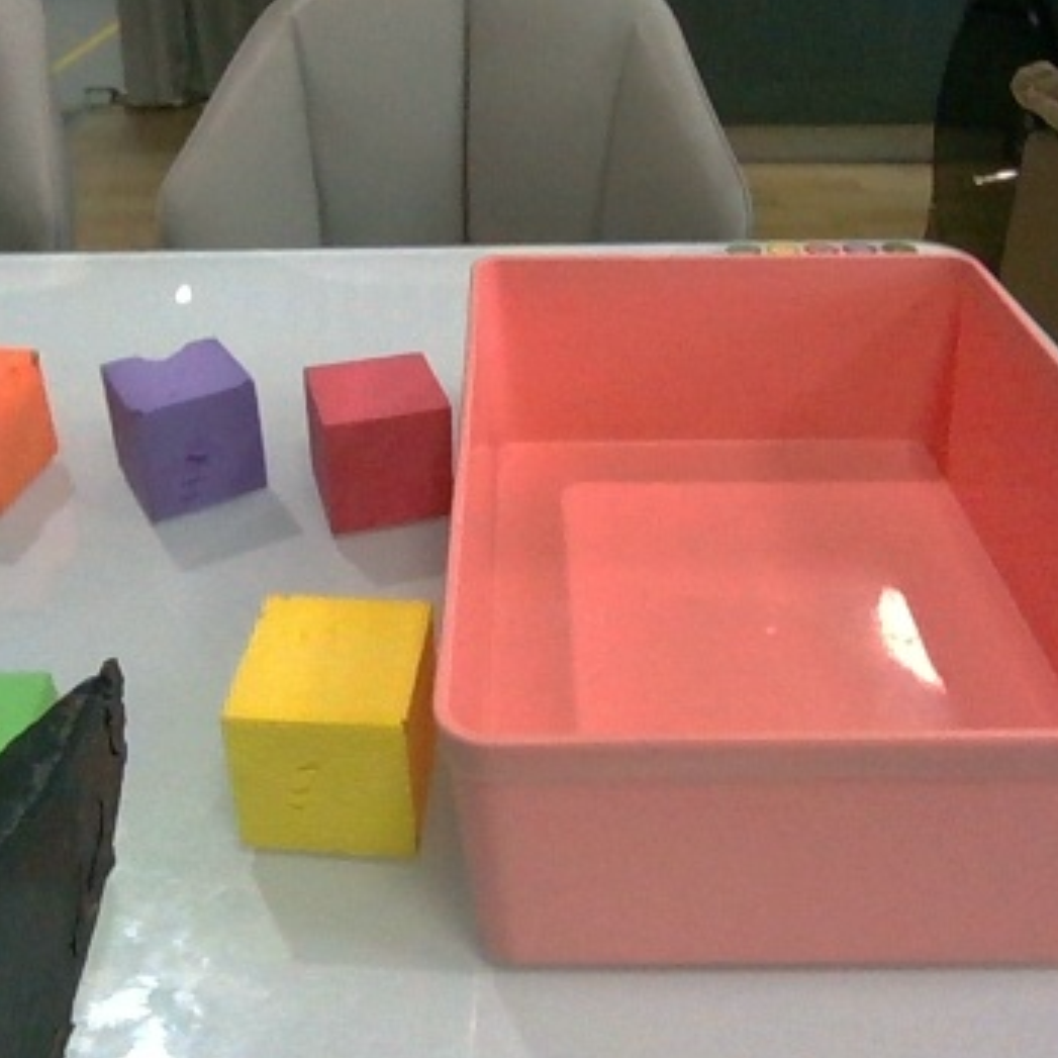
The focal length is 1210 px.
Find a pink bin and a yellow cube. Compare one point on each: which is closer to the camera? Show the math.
Pink bin: pixel (810, 832), depth ≈ 32.8 cm
Yellow cube: pixel (331, 719), depth ≈ 37.6 cm
Comparison: 32.8 < 37.6
Closer to the camera: pink bin
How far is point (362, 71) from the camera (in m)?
1.04
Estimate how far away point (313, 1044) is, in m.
0.35
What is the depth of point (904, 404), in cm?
62.1
